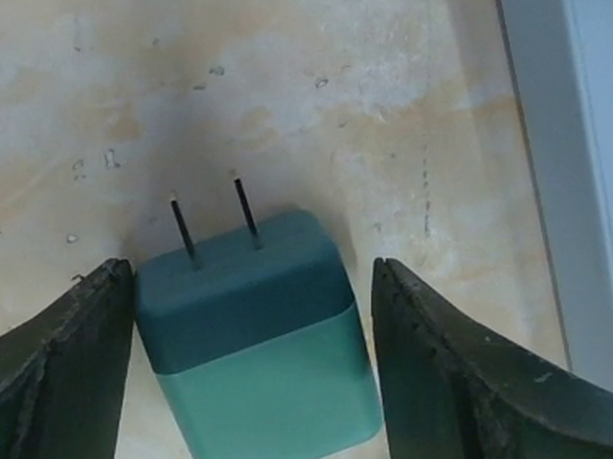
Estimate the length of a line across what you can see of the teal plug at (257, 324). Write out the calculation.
True span ≈ 4.1 cm
Endpoints: (150, 364), (350, 290)
Apparent span = √((350 - 150)² + (364 - 290)²) = 213 px
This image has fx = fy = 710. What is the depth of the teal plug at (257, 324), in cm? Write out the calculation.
Depth = focal length · true span / apparent span = 710 · 4.1 / 213 = 13.7 cm
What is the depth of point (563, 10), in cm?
12.3
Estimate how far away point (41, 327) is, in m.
0.105
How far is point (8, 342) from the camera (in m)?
0.099
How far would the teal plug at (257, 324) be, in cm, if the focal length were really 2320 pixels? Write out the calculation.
Depth = focal length · true span / apparent span = 2320 · 4.1 / 213 = 44.7 cm
